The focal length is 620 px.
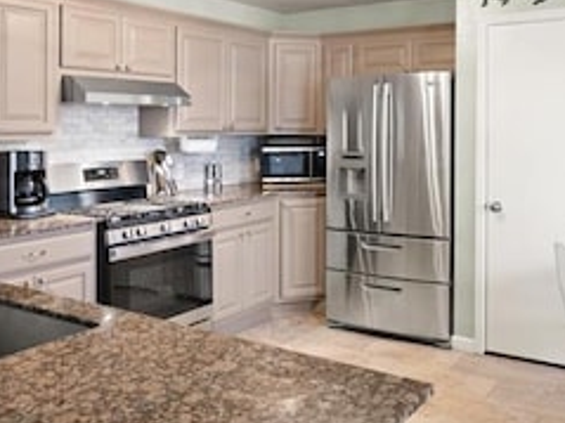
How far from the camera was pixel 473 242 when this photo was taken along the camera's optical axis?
12.4ft

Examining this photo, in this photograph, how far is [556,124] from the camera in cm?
340

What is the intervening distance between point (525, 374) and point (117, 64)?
9.89 feet

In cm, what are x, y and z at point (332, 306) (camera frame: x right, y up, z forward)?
(38, -63, 441)

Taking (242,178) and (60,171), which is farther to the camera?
(242,178)

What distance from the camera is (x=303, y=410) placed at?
113cm

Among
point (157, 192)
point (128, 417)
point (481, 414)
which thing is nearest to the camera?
point (128, 417)

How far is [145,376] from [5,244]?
198 centimetres

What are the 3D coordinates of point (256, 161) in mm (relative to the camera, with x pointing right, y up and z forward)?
(-188, 449, 5260)

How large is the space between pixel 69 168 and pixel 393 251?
211cm

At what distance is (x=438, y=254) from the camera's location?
12.8 ft

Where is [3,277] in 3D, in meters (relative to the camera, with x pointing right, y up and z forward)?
(-1.23, -0.27, 3.02)

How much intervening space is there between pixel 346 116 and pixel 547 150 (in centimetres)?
134

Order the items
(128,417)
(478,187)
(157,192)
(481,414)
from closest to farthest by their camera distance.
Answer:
(128,417)
(481,414)
(478,187)
(157,192)

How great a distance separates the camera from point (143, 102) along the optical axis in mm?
3903

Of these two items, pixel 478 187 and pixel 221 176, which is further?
pixel 221 176

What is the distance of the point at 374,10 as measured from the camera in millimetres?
4683

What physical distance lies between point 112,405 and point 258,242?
11.0 ft

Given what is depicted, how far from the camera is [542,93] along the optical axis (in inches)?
135

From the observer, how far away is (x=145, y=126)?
4.35 metres

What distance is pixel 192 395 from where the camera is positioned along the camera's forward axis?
120 centimetres

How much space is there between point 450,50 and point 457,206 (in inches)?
44.7

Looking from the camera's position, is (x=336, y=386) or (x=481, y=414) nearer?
(x=336, y=386)
